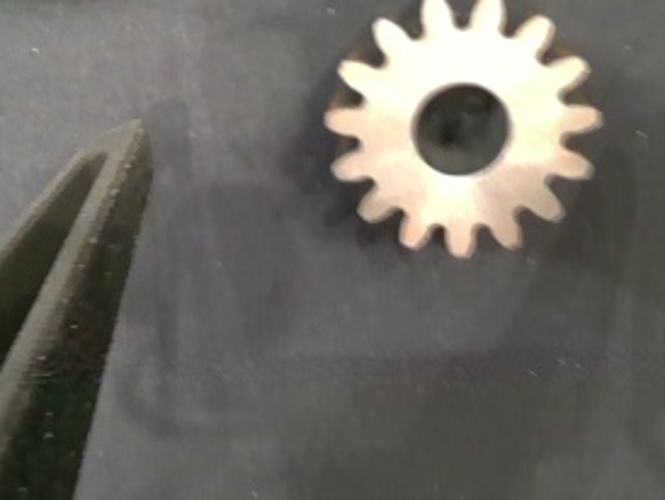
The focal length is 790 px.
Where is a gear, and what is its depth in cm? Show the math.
Position in the image: (459, 78)
Endpoints: (328, 126), (598, 126)
Apparent size = 598 - 328 = 270 px
Actual size ≈ 4.6 cm
Distance from the camera = focal length × actual size / apparent size = 790 × 4.6 / 270 = 13.5 cm
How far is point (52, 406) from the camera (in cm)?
8.2
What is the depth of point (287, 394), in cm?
16.8
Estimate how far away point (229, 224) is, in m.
0.157
